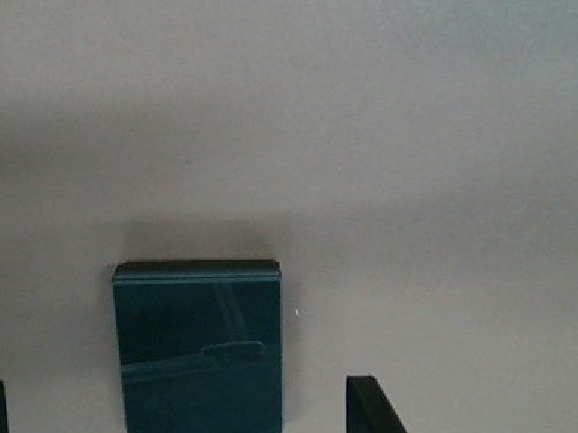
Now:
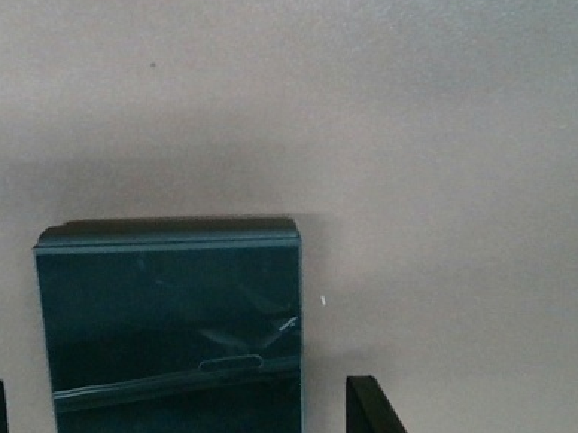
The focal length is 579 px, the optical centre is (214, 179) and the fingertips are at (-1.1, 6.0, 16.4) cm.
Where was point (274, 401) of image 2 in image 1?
[263, 377]
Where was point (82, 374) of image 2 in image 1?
[140, 357]
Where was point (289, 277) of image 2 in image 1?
[273, 300]
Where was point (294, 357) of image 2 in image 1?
[276, 349]
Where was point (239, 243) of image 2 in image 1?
[240, 278]
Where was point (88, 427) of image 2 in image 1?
[144, 393]
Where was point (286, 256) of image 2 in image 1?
[272, 287]
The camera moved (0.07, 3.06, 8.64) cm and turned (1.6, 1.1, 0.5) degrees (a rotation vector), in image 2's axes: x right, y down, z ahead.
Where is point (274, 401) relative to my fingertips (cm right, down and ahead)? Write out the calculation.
Same point in image 1: (263, 377)
Lens distortion: small
With the camera's turn undone = (263, 377) rotated by (-1.6, -1.1, -0.5) degrees = (254, 395)
Disparity in x = 254 - 274 = -20 px
Pixels from centre = 254 - 214 = 40 px
Depth = (focal length · move right - pixels from centre · move ahead) / disparity = (579 · 0.07 - 40 · 8.64) / (-20) = (40.53 - 345.6) / (-20) = -305.07 / (-20) = 15.3 cm
Right of the camera = (x - centre x) · depth / focal length = (274 - 214) · 15.3 / 579 = 1.6 cm
Down from the camera = (y - centre y) · depth / focal length = (401 - 179) · 15.3 / 579 = 5.9 cm
From the fingertips = (right, down, depth) - fingertips = (1.6, 5.9, 15.3) - (-1.1, 6.0, 16.4) = (2.7, -0.1, -1.1) cm
Would the fingertips close on that exact spot? maybe
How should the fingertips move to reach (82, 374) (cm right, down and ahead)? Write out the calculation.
Same point in image 1: (140, 357)
Lens distortion: small
With the camera's turn undone = (140, 357) rotated by (-1.6, -1.1, -0.5) degrees = (130, 376)
Disparity in x = 130 - 82 = 48 px
Pixels from centre = 130 - 214 = -84 px
Depth = (focal length · move right - pixels from centre · move ahead) / disparity = (579 · 0.07 - (-84) · 8.64) / 48 = (40.53 - (-725.76)) / 48 = 766.29 / 48 = 16.0 cm
Right of the camera = (x - centre x) · depth / focal length = (82 - 214) · 16.0 / 579 = -3.6 cm
Down from the camera = (y - centre y) · depth / focal length = (374 - 179) · 16.0 / 579 = 5.4 cm
From the fingertips = (right, down, depth) - fingertips = (-3.6, 5.4, 16.0) - (-1.1, 6.0, 16.4) = (-2.5, -0.6, -0.4) cm
Would the fingertips close on that exact spot? maybe
